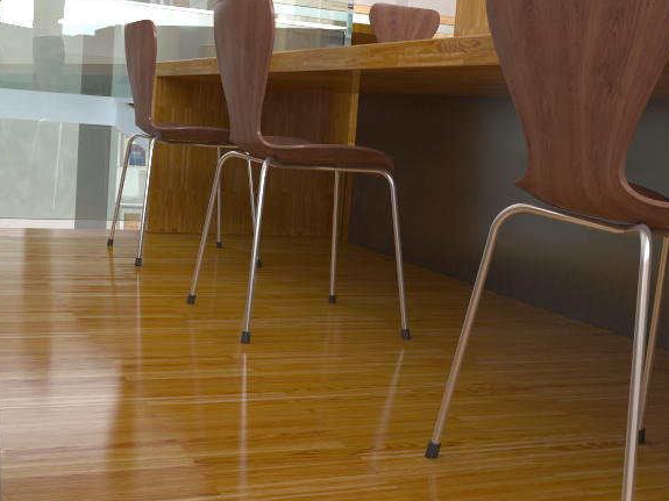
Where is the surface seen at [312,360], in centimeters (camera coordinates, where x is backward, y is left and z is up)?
(-195, 4, -21)

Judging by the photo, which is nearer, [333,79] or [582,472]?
[582,472]

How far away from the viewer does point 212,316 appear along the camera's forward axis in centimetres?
229

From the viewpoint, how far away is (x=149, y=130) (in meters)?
3.06

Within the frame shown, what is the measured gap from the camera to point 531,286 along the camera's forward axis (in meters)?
2.77

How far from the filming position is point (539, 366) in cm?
203

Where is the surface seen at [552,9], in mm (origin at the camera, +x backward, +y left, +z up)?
(-1180, -251, 278)

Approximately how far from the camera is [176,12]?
3.71 meters

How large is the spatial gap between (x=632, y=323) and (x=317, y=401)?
102cm

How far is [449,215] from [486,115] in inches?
13.9

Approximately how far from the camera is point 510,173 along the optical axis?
2.87m

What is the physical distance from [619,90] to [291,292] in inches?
65.5

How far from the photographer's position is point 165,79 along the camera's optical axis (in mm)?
3669

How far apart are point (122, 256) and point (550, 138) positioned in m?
2.08

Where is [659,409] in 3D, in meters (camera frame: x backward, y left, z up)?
(-1.77, -0.56, -0.28)

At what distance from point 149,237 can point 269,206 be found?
1.68 feet

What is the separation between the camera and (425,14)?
5.12m

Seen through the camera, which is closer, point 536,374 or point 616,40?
point 616,40

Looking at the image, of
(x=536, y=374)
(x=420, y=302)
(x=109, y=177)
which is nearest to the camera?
(x=536, y=374)

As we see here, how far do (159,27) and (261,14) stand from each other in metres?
1.77

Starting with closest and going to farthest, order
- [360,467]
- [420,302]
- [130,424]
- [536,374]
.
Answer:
[360,467] → [130,424] → [536,374] → [420,302]

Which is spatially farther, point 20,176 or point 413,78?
point 20,176

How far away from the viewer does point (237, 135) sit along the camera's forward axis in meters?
2.24
